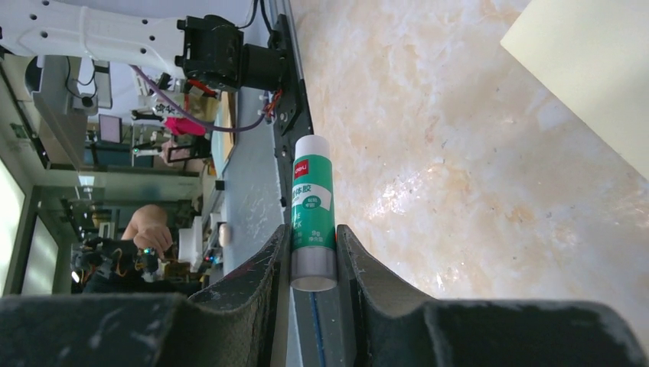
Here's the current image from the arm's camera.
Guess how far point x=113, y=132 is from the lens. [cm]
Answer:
363.9
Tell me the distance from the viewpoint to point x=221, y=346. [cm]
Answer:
5.0
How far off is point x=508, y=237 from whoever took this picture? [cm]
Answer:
18.7
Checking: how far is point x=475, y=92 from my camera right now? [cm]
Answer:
20.9
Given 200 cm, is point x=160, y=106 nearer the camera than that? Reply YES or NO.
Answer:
YES
